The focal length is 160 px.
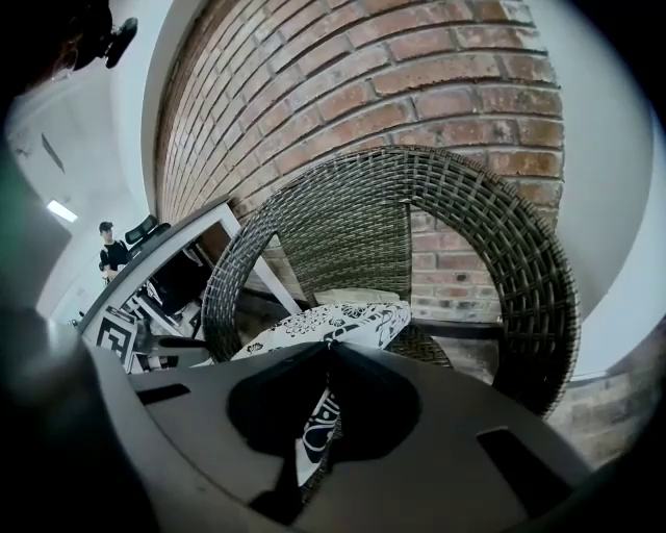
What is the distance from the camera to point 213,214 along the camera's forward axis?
513 millimetres

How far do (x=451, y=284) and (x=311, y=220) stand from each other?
1.397 ft

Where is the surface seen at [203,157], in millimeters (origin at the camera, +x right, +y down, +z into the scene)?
(-560, -466, 490)

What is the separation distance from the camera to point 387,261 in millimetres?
275

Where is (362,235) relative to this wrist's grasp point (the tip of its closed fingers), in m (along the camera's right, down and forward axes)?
(0.063, -0.106, 0.175)

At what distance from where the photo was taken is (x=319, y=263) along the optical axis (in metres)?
0.350

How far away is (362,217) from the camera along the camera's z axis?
0.875ft

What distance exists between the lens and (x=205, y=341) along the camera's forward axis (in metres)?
0.265

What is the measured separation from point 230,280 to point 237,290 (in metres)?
0.030

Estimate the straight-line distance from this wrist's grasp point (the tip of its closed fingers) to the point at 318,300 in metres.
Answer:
0.309

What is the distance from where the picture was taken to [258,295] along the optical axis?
1.251m

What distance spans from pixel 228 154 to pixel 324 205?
0.469 meters

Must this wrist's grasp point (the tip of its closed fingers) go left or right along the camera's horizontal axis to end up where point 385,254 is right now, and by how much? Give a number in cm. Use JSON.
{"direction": "right", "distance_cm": 10.2}

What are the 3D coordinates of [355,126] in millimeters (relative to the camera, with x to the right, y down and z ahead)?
(47, -281, 257)

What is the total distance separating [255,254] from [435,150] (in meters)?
0.384

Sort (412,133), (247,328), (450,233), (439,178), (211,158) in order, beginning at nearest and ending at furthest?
(439,178), (412,133), (450,233), (211,158), (247,328)

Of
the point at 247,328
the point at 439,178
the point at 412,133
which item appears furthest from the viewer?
the point at 247,328

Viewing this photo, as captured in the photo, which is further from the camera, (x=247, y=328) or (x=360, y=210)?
(x=247, y=328)

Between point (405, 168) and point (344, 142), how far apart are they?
0.589 ft

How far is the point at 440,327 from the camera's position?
503 millimetres

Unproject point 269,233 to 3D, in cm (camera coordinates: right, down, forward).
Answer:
(-14.4, -7.0, 34.0)

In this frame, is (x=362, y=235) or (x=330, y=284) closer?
(x=362, y=235)

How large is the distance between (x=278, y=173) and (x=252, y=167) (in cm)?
11.6

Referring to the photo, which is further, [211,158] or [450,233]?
[211,158]

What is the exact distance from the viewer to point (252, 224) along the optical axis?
33.6 cm

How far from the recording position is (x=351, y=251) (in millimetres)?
309

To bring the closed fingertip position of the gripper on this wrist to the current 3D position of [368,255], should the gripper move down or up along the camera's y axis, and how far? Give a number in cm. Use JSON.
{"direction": "up", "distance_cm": 7.0}
